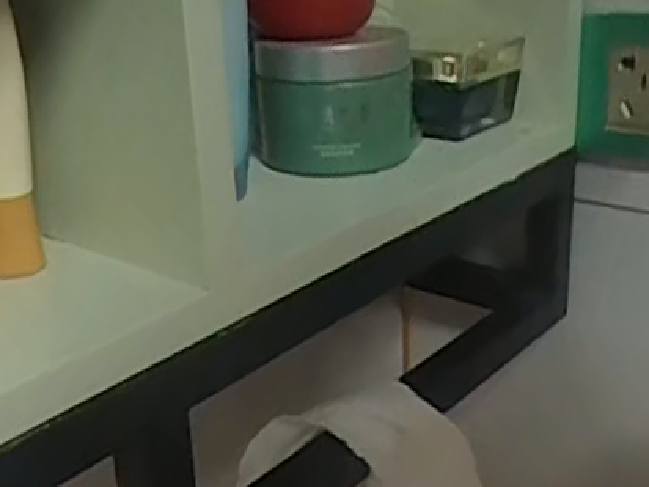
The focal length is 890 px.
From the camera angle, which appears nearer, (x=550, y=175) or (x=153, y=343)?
(x=153, y=343)

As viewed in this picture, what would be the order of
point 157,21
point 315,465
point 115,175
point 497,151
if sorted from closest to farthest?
point 157,21
point 115,175
point 315,465
point 497,151

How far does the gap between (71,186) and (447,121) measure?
213 millimetres

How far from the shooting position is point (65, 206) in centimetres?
32.5

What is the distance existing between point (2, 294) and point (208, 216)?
83mm

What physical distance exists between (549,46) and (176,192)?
0.25 m

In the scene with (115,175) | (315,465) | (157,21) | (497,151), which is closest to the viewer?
(157,21)

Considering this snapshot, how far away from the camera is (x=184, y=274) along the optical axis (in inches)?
11.54

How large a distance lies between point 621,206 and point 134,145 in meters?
0.29

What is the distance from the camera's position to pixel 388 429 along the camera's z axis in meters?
0.37

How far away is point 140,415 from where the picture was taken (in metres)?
0.28

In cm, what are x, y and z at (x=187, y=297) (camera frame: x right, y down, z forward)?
(-4.4, 1.8, 28.9)

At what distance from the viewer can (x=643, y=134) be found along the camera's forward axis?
18.14 inches

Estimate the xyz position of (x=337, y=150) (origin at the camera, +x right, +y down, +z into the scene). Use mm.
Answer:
(6, -41, 395)

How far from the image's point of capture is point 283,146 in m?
0.41

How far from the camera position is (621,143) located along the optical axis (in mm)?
468

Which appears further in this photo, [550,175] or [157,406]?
[550,175]

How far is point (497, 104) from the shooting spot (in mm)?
487

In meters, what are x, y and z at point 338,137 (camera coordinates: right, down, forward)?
(0.006, -0.047, 0.397)

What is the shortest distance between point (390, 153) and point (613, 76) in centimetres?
14.3

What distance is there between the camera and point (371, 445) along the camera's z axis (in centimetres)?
36.1

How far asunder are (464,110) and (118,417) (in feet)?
0.85
